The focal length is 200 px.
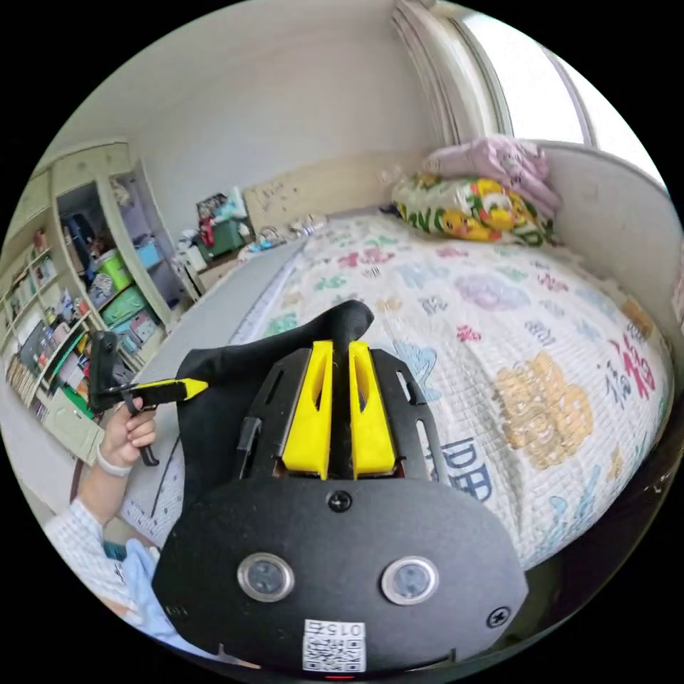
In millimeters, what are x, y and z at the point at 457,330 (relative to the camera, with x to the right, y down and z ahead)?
(226, -31, 357)

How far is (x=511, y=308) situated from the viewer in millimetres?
366

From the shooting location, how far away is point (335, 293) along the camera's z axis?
578 millimetres

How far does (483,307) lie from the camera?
388mm

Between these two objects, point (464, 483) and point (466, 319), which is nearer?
point (464, 483)

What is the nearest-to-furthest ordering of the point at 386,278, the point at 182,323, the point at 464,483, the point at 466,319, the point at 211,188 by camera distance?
1. the point at 464,483
2. the point at 466,319
3. the point at 386,278
4. the point at 182,323
5. the point at 211,188

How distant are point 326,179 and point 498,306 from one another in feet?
7.035

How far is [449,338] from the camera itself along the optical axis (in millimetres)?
348

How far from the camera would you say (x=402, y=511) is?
1.61 inches

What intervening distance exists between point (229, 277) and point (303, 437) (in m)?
1.360

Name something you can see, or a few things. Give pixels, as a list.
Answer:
- patterned quilt (542, 342)

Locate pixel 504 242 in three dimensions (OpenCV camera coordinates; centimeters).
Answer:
(75.3, -48.2, 68.1)

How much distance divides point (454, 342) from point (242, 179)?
8.455 feet

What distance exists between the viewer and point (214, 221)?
5.140ft

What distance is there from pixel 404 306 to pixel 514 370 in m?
0.274

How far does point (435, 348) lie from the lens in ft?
1.112

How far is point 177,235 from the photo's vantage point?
183.1 cm

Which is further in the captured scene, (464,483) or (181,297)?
(181,297)
